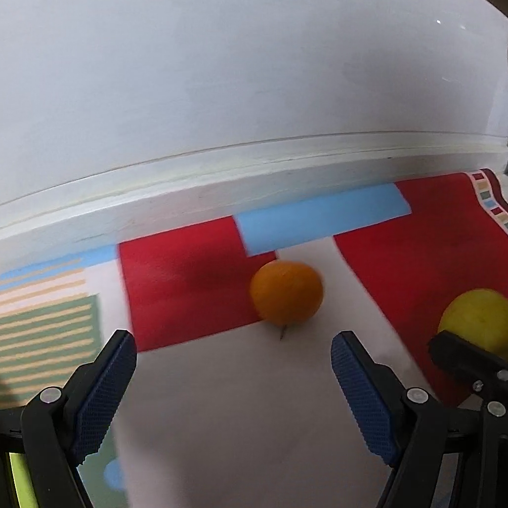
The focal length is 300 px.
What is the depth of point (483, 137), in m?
0.297
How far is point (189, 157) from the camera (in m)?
0.210
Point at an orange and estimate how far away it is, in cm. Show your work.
Position in the image: (286, 291)
Opposite edges: (256, 313), (317, 270)
Size in pixels = √((317 - 256)² + (313 - 270)²) = 75 px
True size ≈ 4.0 cm
Distance = focal length × true size / size in pixels = 300 × 4.0 / 75 = 16.0 cm
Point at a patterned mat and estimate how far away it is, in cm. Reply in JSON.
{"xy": [187, 412], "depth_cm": 13.9}
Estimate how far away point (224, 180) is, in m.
0.214
